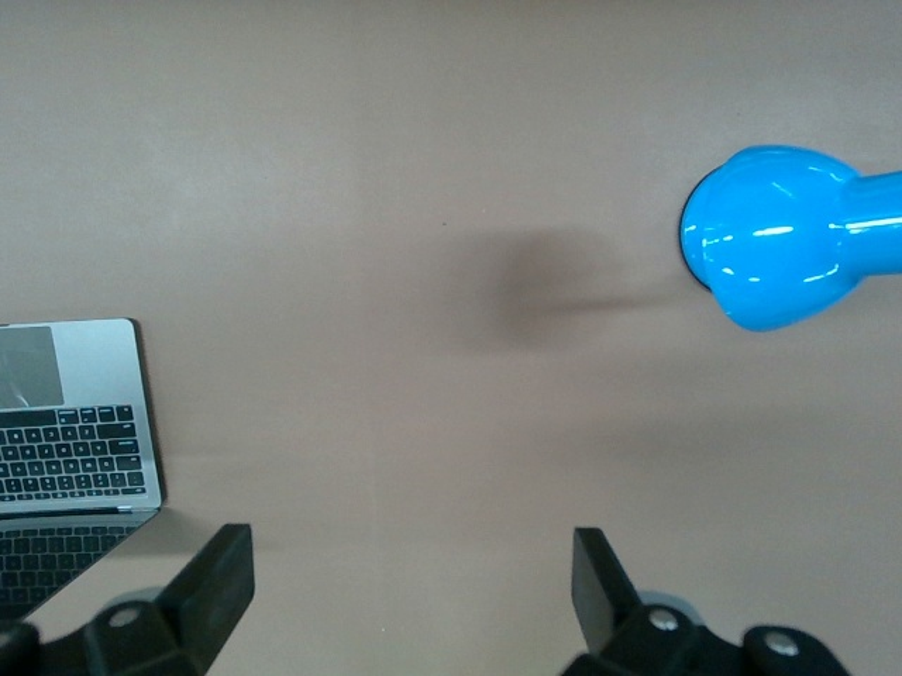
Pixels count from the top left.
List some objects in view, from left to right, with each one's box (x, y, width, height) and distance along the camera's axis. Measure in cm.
- silver laptop: [0, 318, 163, 302], 58.3 cm
- blue glossy lamp: [681, 146, 221, 185], 31.1 cm

